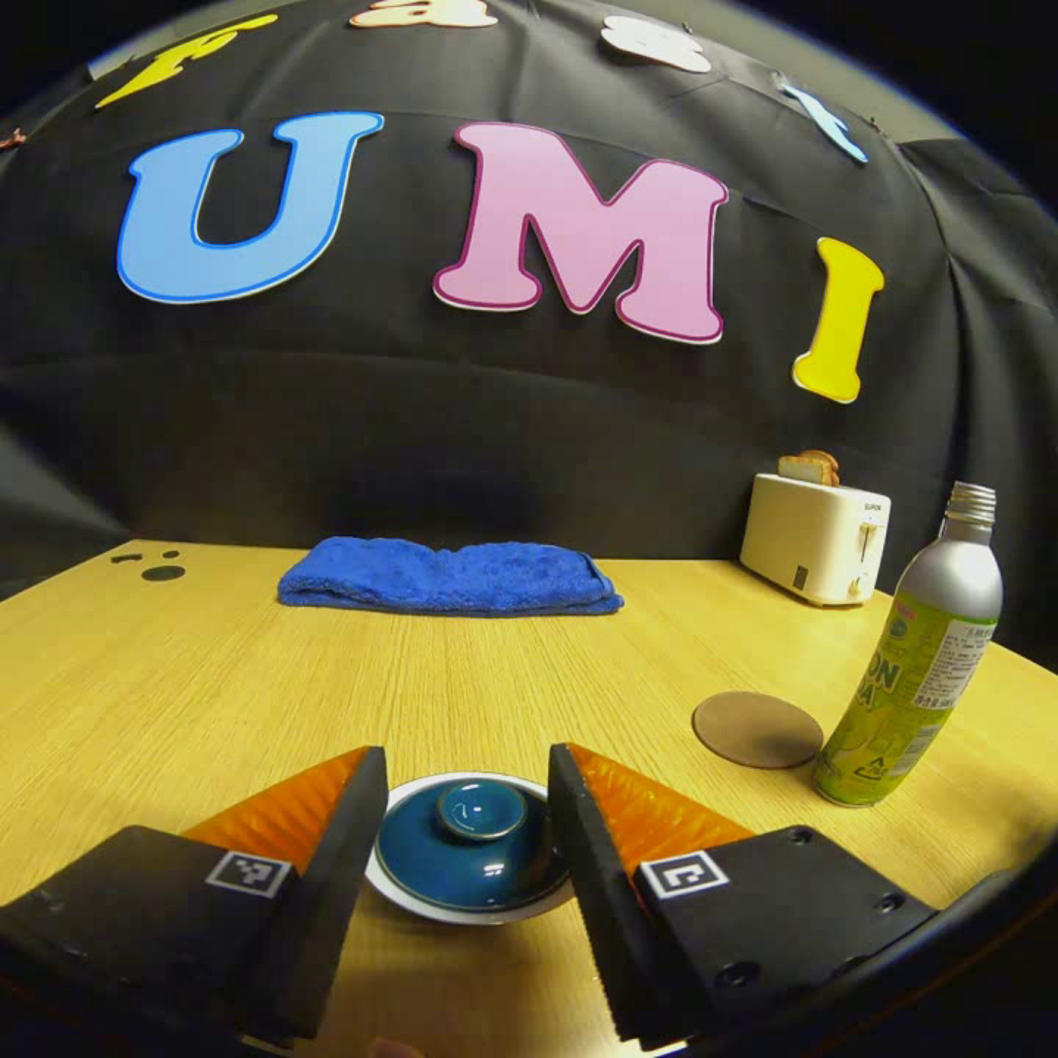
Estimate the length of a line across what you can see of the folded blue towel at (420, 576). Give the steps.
True span ≈ 33.5 cm
Opposite edges: (286, 572), (612, 584)
Span in the image = √((612 − 286)² + (584 − 572)²) = 326 px
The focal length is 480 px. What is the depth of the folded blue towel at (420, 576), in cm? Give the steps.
Depth = focal length × true span ÷ span in the image = 480 × 33.5 ÷ 326 = 49.3 cm
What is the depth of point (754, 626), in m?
0.425
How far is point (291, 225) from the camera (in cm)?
41.1
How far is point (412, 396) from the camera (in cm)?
53.4
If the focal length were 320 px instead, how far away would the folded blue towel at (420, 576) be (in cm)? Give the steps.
Depth = focal length × true span ÷ span in the image = 320 × 33.5 ÷ 326 = 32.9 cm
